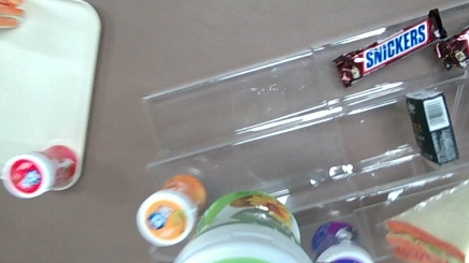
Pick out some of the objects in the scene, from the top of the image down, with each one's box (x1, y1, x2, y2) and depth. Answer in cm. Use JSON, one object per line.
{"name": "Snickers candy bar", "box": [333, 9, 446, 87], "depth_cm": 51.6}
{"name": "black small box", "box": [407, 90, 459, 164], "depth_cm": 42.0}

